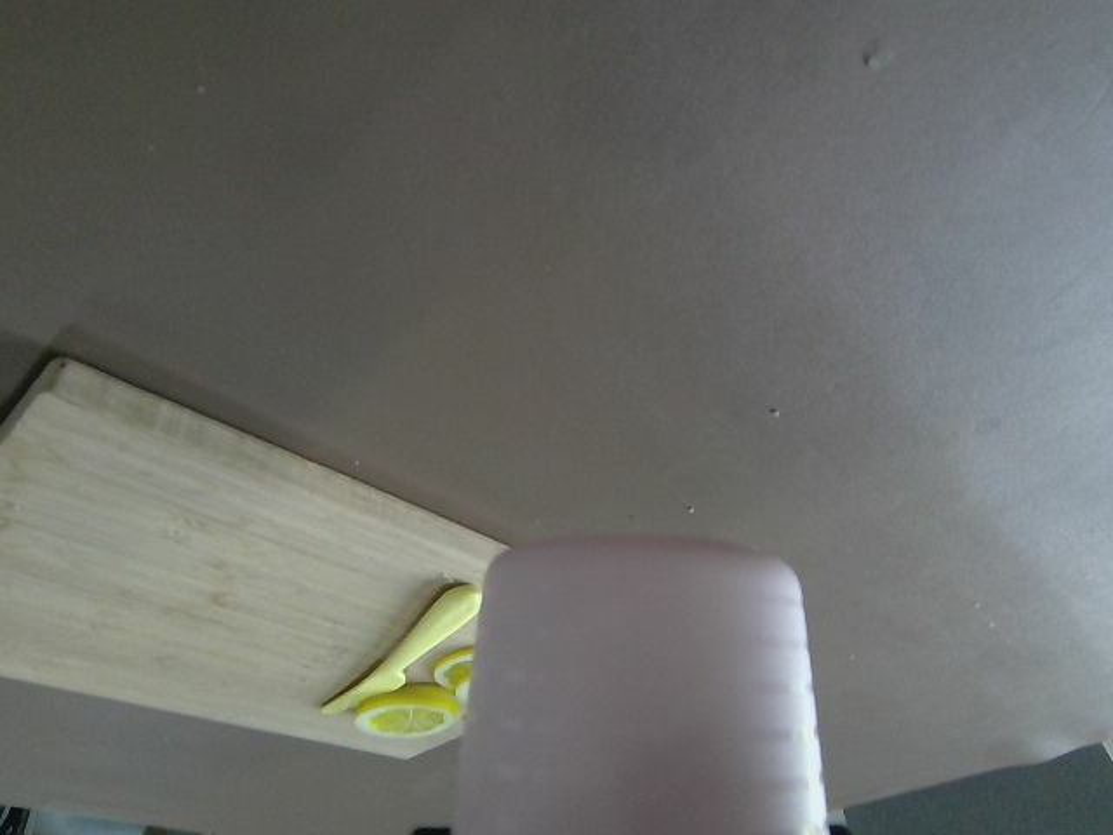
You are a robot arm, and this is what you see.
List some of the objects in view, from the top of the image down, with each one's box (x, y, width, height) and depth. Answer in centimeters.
1. wooden cutting board: [0, 360, 503, 398], 33.5 cm
2. yellow knife: [322, 584, 160, 131], 38.0 cm
3. lemon slice: [433, 647, 40, 58], 44.3 cm
4. lemon slice: [355, 684, 106, 54], 46.8 cm

